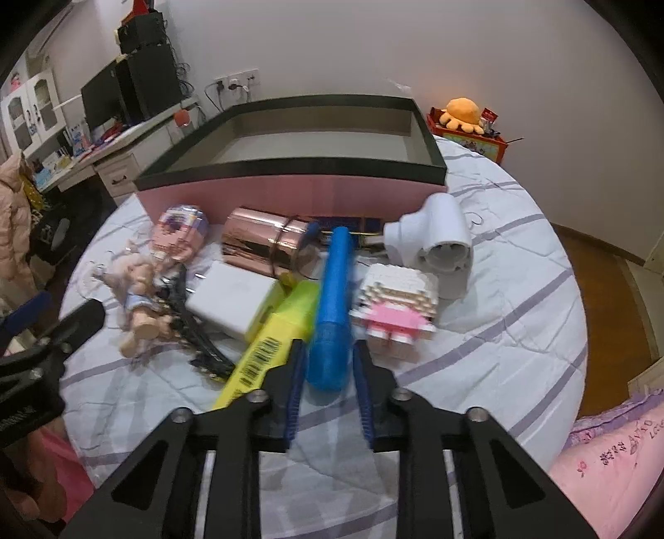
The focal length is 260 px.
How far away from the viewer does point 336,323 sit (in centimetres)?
12.4

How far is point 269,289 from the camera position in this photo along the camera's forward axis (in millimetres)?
141

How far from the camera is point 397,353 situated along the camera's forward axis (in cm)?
13.1

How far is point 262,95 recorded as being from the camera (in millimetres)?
949

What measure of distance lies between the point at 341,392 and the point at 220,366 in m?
0.066

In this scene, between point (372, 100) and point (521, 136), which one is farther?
point (521, 136)

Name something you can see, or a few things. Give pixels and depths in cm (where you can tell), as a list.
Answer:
- orange plush (461,112): 72.4 cm
- white plug adapter (440,245)
- yellow highlighter (286,324): 13.5 cm
- blue cylinder (336,286): 13.6 cm
- open pink box (291,193): 18.1 cm
- black hair clip (199,336): 13.5 cm

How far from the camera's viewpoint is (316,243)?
165mm

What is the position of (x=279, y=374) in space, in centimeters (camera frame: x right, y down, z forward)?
(-1.8, 3.3, 9.0)

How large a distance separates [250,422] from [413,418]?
0.151ft

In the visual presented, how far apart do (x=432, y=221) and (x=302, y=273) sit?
8.4 centimetres

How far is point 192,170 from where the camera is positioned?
174mm

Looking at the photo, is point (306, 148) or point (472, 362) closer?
point (472, 362)

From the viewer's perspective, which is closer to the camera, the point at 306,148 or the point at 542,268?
the point at 542,268

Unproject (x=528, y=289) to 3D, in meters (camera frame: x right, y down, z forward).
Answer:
(0.149, 0.003, 0.148)

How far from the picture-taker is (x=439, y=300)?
0.150 meters

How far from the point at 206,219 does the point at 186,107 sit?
1.262m

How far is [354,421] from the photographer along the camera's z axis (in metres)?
0.111
